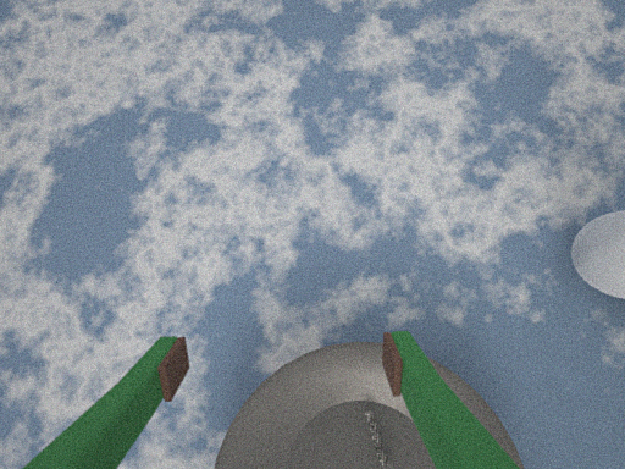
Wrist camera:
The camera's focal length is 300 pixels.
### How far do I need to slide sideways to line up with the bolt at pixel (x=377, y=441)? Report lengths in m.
That's 0.044 m to the right.

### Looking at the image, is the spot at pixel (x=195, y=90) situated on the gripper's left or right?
For the spot at pixel (x=195, y=90), it's left.

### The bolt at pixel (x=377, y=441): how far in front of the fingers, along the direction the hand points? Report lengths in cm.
3.4 cm ahead.

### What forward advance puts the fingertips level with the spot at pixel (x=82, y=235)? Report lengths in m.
The spot at pixel (x=82, y=235): 0.101 m.

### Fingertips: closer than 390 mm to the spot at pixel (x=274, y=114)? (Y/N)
Y

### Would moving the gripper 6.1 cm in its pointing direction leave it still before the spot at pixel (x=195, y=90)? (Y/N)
Y

